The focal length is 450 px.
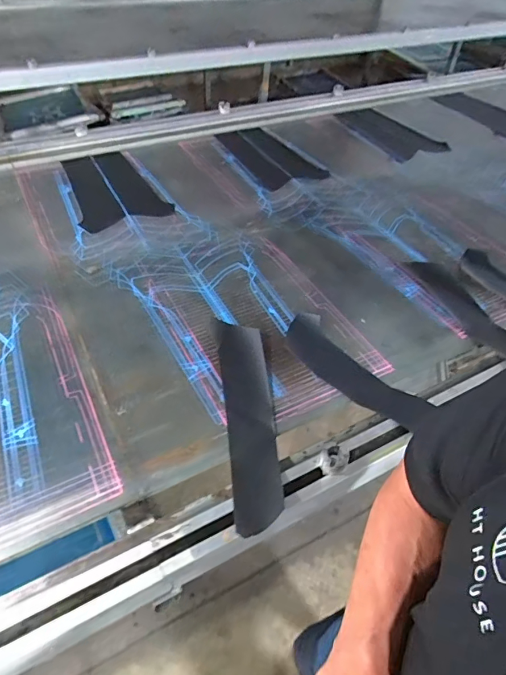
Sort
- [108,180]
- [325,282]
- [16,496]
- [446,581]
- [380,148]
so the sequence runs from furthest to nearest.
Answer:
1. [380,148]
2. [108,180]
3. [325,282]
4. [16,496]
5. [446,581]

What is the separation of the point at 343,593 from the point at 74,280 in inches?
39.75

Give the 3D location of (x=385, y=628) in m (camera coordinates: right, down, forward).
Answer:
(0.096, 0.211, 0.323)

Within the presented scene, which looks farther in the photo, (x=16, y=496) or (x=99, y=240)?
(x=99, y=240)

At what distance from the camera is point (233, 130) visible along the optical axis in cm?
143.5

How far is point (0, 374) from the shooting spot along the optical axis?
0.73m

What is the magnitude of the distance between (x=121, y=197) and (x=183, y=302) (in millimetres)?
457

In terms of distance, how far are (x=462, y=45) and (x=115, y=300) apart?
222.4 centimetres

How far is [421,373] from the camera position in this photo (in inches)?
30.07

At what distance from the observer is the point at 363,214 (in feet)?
3.55

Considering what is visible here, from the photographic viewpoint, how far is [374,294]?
0.91m

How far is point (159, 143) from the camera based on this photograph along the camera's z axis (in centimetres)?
138.4

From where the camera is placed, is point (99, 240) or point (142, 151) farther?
point (142, 151)

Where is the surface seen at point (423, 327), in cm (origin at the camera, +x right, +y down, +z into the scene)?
(32.1, -1.9, 83.7)

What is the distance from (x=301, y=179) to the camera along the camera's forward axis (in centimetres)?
120.6

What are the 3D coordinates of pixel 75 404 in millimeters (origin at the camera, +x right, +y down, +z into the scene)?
(-280, 105, 701)

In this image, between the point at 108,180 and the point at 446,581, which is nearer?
the point at 446,581

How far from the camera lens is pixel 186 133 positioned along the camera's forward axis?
1.41 meters

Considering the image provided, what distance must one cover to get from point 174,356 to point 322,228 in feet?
1.68

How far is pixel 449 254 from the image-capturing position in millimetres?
996

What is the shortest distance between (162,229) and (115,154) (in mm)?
413

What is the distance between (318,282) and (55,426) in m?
0.56

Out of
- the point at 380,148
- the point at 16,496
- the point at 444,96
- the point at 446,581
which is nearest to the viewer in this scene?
the point at 446,581
